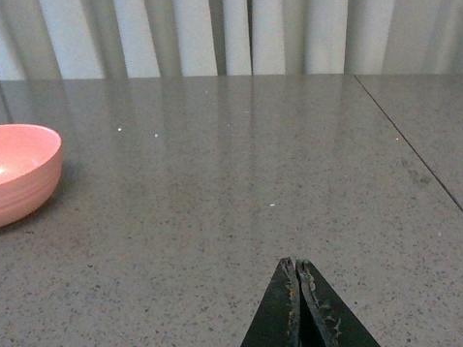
L/R offset to the bowl at (0, 171) from the tips? Use inches.
Answer:
10.1 to the left
How far in front of the end effector tip, along its axis, is the bowl at (0, 171)? Use inches. Number only.
Answer:
10.1
